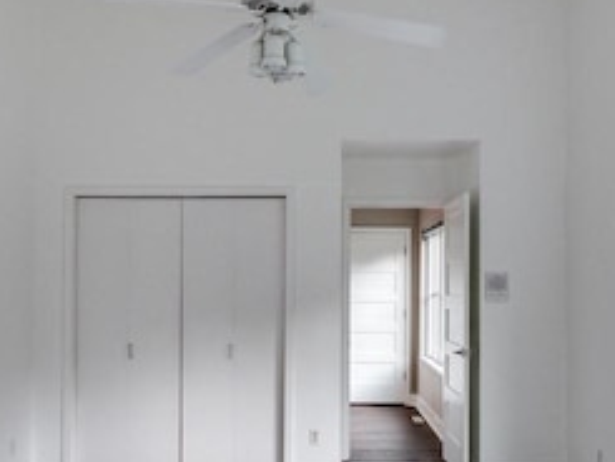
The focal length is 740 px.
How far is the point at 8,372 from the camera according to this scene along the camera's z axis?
4.56m

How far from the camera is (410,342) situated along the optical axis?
8.43m

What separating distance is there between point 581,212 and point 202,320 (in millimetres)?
2565

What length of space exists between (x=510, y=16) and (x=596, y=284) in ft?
6.13

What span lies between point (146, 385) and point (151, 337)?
32cm

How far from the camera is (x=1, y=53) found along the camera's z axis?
15.1 feet

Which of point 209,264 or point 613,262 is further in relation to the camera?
point 209,264

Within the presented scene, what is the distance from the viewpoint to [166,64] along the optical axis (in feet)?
16.6

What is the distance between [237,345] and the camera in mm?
4975

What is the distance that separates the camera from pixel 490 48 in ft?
16.3

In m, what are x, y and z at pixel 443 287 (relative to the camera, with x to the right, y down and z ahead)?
(1.11, 0.47, 6.01)

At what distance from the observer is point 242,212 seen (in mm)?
5015

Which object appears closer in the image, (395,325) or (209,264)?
(209,264)

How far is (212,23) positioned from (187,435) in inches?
108

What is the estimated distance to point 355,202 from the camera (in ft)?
18.2

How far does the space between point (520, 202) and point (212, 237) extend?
81.7 inches

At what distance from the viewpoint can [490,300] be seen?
16.0 ft

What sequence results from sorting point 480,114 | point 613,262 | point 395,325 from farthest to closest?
point 395,325, point 480,114, point 613,262

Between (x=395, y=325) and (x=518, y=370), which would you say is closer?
(x=518, y=370)

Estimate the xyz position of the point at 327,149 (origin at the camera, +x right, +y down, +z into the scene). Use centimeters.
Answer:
(14, -53, 496)

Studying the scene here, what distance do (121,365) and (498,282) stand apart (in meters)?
2.58

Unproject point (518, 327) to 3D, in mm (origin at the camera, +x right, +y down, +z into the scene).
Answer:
(1405, 652, 4852)

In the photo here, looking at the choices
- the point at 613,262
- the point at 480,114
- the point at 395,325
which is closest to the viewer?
the point at 613,262
